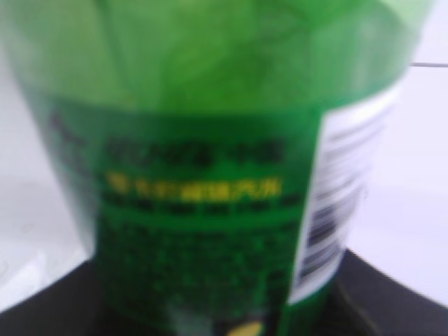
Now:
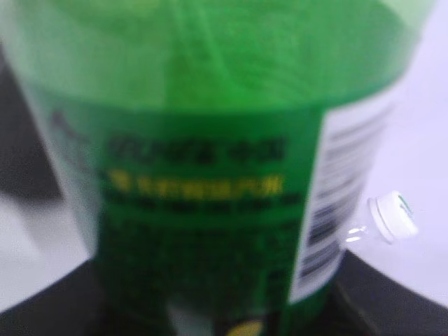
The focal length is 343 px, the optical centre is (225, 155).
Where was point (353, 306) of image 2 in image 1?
on the gripper
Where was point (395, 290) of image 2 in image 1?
on the gripper
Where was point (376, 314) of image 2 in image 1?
on the gripper
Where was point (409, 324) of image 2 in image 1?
on the gripper
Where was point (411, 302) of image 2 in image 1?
on the gripper
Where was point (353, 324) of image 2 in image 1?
on the gripper
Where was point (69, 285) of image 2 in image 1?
on the gripper
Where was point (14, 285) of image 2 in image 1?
[30, 247]
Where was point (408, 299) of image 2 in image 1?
on the gripper
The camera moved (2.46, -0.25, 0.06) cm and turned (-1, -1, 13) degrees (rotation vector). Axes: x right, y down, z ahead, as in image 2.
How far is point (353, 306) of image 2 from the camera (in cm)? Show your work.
In image 1: it moves with the camera, so can't triangulate
Depth ≈ 6.3 cm
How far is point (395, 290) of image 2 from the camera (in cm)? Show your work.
In image 1: it moves with the camera, so can't triangulate
Depth ≈ 6.8 cm
